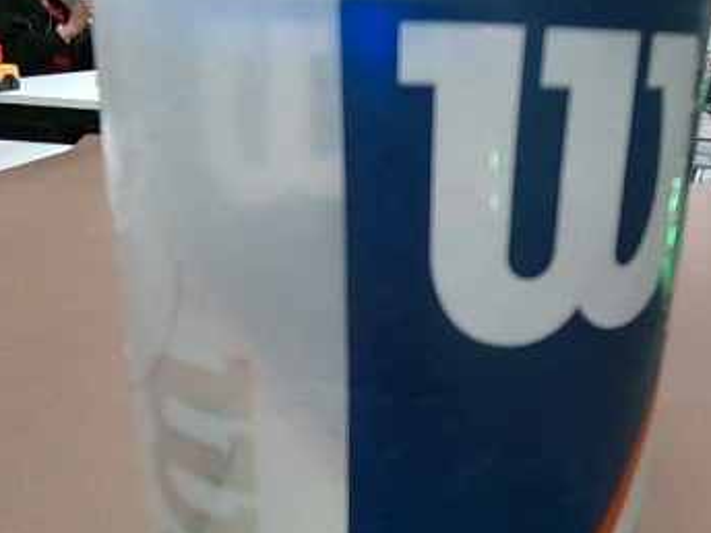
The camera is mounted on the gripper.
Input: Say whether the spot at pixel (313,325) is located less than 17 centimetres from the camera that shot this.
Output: Yep
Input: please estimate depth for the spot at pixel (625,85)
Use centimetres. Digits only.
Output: 7.3
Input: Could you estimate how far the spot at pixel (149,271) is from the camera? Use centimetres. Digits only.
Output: 8.3
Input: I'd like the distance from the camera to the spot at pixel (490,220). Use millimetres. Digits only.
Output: 72
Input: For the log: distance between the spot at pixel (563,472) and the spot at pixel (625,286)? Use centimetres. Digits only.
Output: 2.1
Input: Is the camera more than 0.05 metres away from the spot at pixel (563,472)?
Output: Yep
